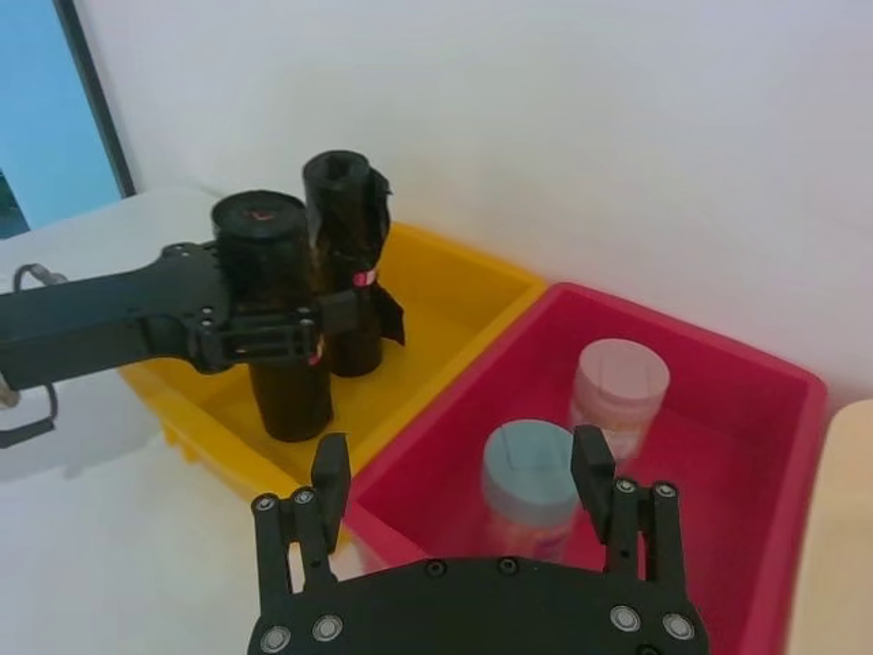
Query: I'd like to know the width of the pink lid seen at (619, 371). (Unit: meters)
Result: 0.049
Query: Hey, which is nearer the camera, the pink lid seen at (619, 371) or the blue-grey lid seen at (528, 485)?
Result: blue-grey lid
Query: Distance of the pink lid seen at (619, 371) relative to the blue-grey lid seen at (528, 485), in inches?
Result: 3.9
